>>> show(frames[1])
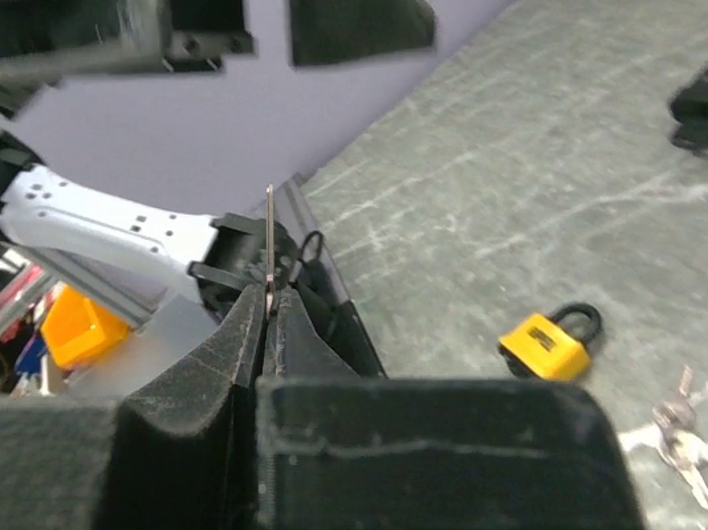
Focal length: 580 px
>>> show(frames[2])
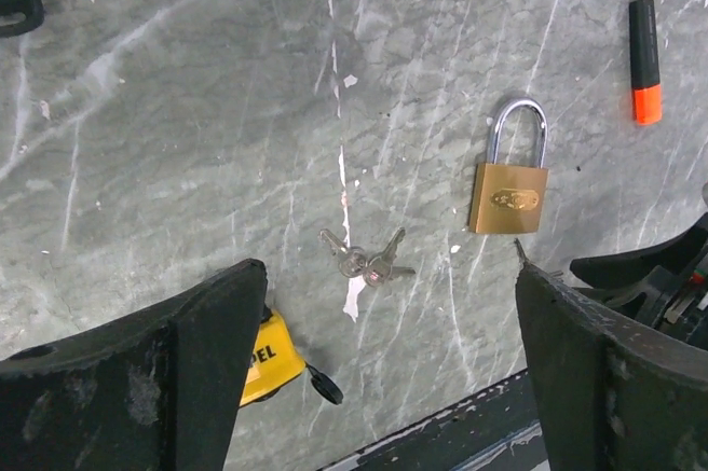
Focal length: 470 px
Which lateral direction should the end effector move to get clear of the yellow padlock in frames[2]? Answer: left
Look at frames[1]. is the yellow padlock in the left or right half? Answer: right
